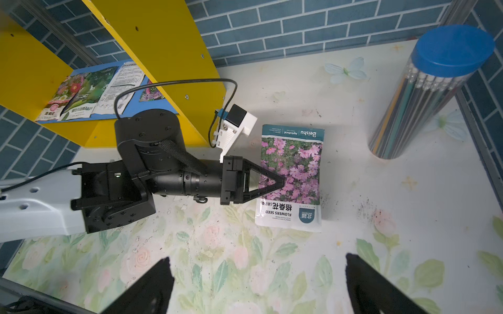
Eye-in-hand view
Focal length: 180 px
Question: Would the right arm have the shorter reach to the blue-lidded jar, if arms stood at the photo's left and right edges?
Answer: yes

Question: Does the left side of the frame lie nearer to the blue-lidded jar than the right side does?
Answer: no

